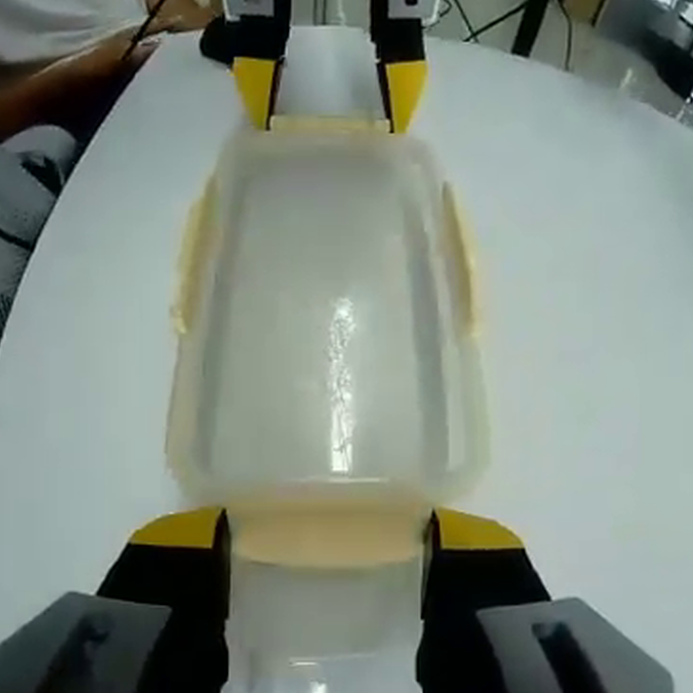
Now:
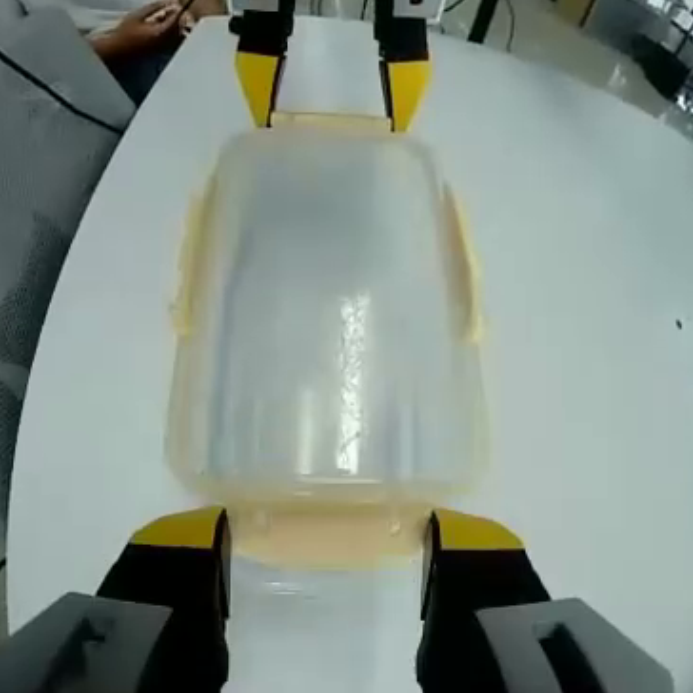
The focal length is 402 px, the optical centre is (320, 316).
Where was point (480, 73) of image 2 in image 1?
[561, 113]
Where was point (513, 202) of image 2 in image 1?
[643, 369]
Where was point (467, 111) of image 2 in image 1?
[564, 188]
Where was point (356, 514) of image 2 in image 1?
moved
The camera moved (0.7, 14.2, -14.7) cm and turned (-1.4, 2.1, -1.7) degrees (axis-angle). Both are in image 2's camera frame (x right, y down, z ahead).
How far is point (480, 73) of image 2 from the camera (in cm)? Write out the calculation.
Same point in image 1: (561, 113)
Lens distortion: too large to triangulate
Depth by eye ~ 45.9 cm
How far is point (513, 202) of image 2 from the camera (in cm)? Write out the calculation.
Same point in image 1: (643, 369)
Lens distortion: too large to triangulate
Depth by eye ~ 34.1 cm
